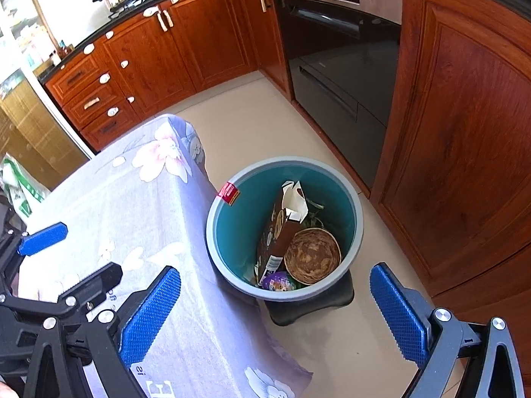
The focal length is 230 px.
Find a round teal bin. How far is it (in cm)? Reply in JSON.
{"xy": [235, 227], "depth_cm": 43.5}
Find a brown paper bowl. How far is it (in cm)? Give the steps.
Pixel: (313, 256)
Opposite edges: (289, 273), (333, 236)
Size in pixels = √((333 - 289)² + (273 - 236)²) = 57 px
Real size ≈ 10.4 cm
Distance from the camera = focal length × real size / size in pixels = 230 × 10.4 / 57 = 42.0 cm
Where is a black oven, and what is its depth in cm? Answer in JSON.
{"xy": [338, 20], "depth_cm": 40.0}
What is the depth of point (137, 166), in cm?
38.9
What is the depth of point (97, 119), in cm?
108.8
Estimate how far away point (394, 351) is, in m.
0.525
